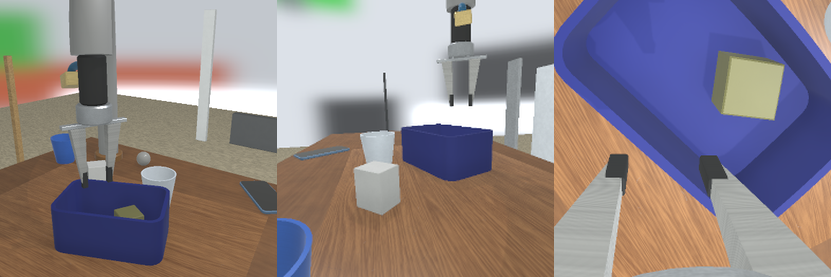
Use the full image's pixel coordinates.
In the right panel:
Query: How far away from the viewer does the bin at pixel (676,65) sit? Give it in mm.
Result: Looks like 287 millimeters.
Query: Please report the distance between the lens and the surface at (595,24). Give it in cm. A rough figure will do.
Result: About 27 centimeters.
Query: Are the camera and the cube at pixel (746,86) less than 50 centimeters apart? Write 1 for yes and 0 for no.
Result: 1
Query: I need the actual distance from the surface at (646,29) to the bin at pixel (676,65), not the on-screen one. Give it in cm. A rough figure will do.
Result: They're about 4 centimeters apart.
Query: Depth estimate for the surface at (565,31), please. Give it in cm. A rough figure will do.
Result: I'd say 19 centimeters.
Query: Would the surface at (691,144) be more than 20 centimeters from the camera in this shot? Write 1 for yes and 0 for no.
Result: 1
